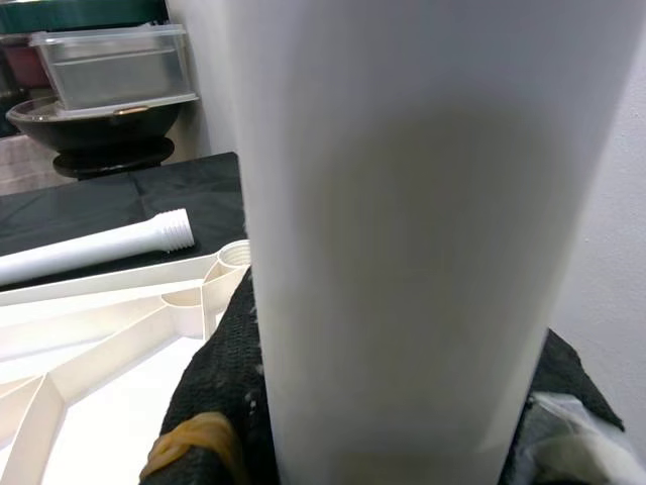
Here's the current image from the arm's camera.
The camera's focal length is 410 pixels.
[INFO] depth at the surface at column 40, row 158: 977mm.
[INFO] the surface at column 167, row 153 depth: 916mm.
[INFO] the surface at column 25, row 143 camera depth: 958mm.
